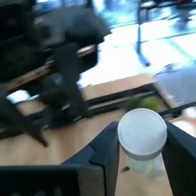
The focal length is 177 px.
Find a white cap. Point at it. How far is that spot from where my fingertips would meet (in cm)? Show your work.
Where the fingertips would meet: pixel (141, 128), depth ≈ 10.9 cm
White cap: pixel (142, 133), depth ≈ 8.9 cm
Ahead = object depth − fingertip depth = 8.9 − 10.9 = -2.0 cm
Right of the fingertips ≈ -0.1 cm
Down from the fingertips ≈ 0.0 cm
Total distance = √(ahead² + right² + down²) = √((-2.0)² + (-0.1)² + 0.0²) = 2.0 cm
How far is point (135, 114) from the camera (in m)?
0.095
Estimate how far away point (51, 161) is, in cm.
50.1
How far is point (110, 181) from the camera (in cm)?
7.2
